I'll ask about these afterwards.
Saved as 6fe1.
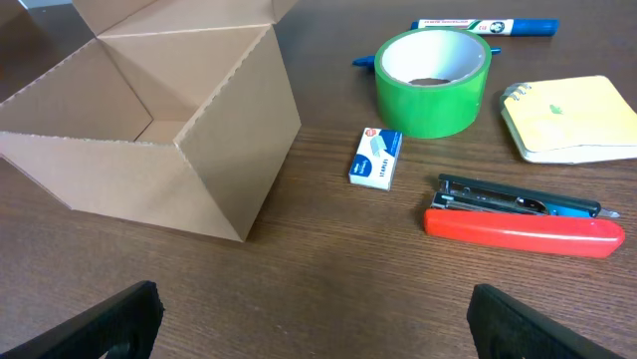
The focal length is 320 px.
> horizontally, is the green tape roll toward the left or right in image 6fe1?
Right
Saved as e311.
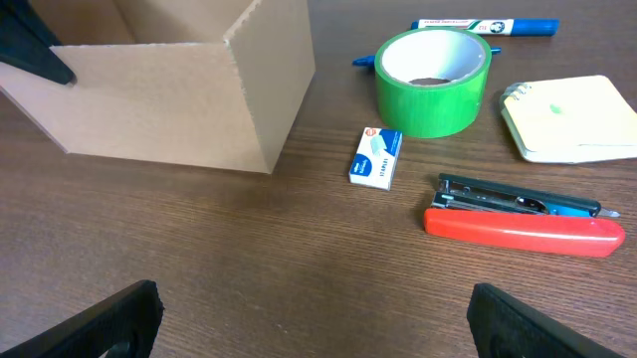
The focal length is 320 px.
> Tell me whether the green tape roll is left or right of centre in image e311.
Right
